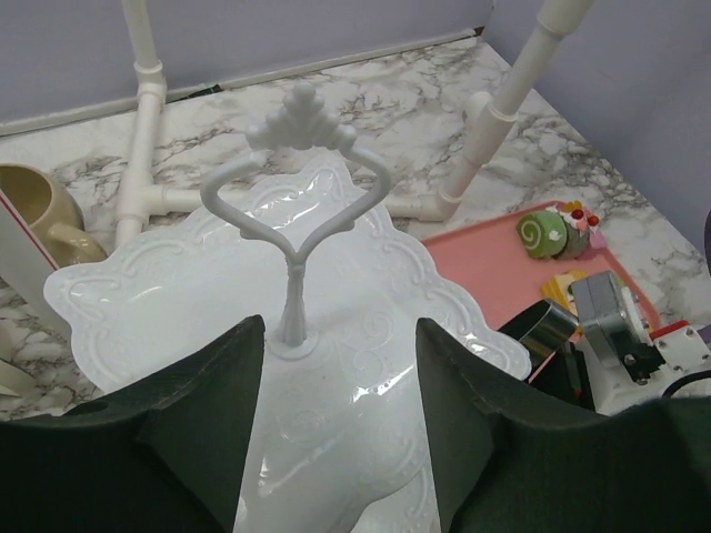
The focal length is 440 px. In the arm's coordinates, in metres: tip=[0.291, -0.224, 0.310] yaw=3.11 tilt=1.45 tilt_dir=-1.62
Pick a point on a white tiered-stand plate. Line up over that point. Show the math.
White tiered-stand plate: pixel (339, 443)
Spot straight below the gripper: (325, 365)
Offset right in the image ≈ 0.007 m
Offset up in the image ≈ -0.031 m
Image right, in the arm's axes = (cos(yaw), sin(yaw)) = (cos(3.11), sin(3.11)) = (-1.000, 0.032)
Image up, in the arm's axes = (-sin(yaw), cos(yaw)) = (-0.032, -1.000)
Move = offset right × image right + offset up × image up = 0.007 × (-1.000, 0.032) + (-0.031) × (-0.032, -1.000) = (-0.006, 0.031) m
Goal = tip + move = (0.291, -0.224) + (-0.006, 0.031) = (0.285, -0.193) m
Length of the move = √((-0.006)² + 0.031²) = 0.032 m
Lined up before moving (within 0.02 m)? 0.032 ≥ 0.02, so no
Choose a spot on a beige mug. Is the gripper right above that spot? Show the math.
Beige mug: pixel (42, 202)
Spot straight below the gripper: (325, 365)
Offset right in the image ≈ -0.257 m
Offset up in the image ≈ 0.212 m
Image right, in the arm's axes = (cos(yaw), sin(yaw)) = (cos(3.11), sin(3.11)) = (-1.000, 0.032)
Image up, in the arm's axes = (-sin(yaw), cos(yaw)) = (-0.032, -1.000)
Move = offset right × image right + offset up × image up = -0.257 × (-1.000, 0.032) + 0.212 × (-0.032, -1.000) = (0.250, -0.220) m
Goal = tip + move = (0.291, -0.224) + (0.250, -0.220) = (0.541, -0.444) m
Length of the move = √(0.250² + (-0.220)²) = 0.333 m
Lined up (within 0.02 m)? 0.333 ≥ 0.02, so no
